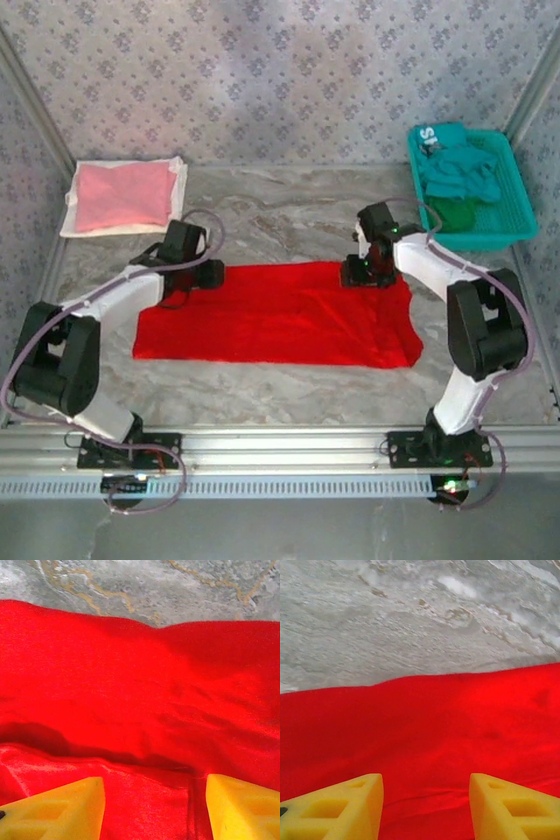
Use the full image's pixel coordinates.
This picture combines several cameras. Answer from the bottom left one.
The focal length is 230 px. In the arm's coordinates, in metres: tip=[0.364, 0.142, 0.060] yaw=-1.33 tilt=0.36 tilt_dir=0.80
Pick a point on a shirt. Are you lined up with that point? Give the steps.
Shirt: at (152, 706)
Going straight down, the gripper lands at: (168, 752)
Gap right in the image ≈ -0.009 m
Gap up in the image ≈ 0.028 m
Image right, in the arm's axes = (cos(yaw), sin(yaw)) = (cos(-1.33), sin(-1.33)) = (0.238, -0.971)
Image up, in the arm's axes = (-sin(yaw), cos(yaw)) = (0.971, 0.238)
Move = gap right × image right + gap up × image up = -0.009 × (0.238, -0.971) + 0.028 × (0.971, 0.238) = (0.025, 0.015) m
Goal = tip + move = (0.364, 0.142) + (0.025, 0.015) = (0.389, 0.157) m
Length of the move = √(0.025² + 0.015²) = 0.029 m
Lined up (within 0.02 m)? 0.029 ≥ 0.02, so no
